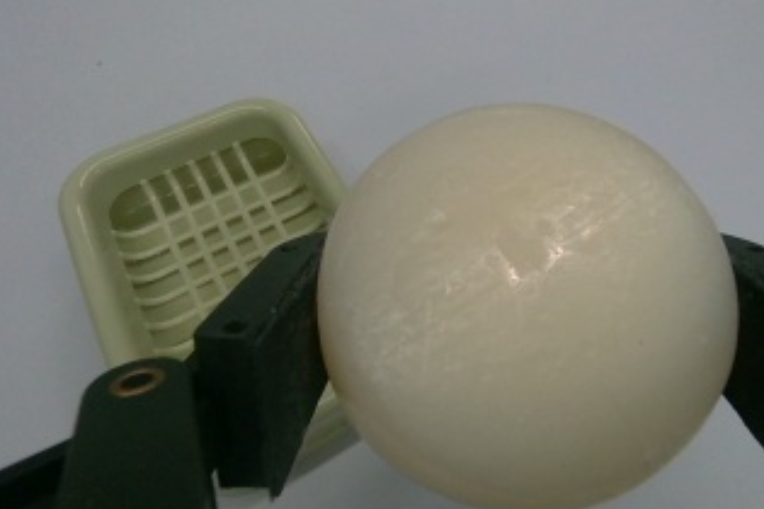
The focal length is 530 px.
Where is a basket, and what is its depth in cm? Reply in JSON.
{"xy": [192, 229], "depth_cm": 19.0}
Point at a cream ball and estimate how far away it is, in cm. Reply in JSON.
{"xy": [527, 309], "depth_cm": 6.9}
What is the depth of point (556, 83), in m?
0.26
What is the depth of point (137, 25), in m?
0.26
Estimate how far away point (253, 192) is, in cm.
20.0
